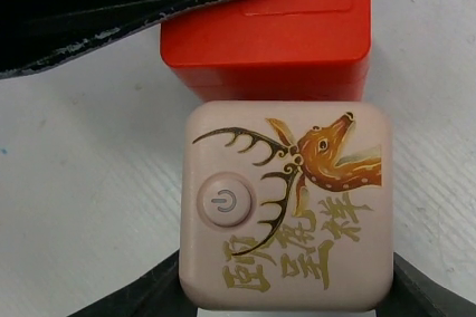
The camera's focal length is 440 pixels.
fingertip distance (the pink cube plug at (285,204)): 4 centimetres
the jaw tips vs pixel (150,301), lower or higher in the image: higher
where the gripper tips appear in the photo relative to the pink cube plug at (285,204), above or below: below
